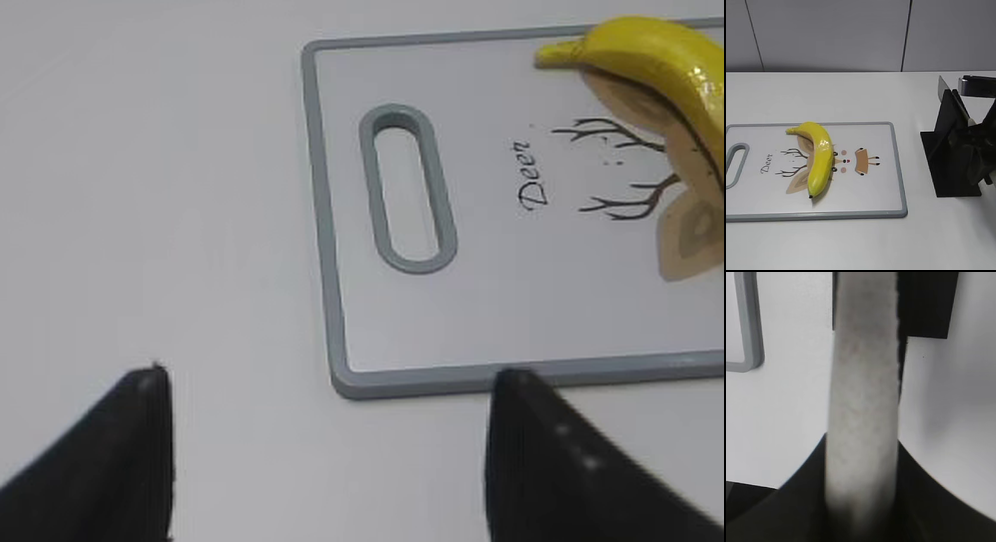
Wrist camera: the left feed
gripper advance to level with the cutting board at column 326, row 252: 0.279m
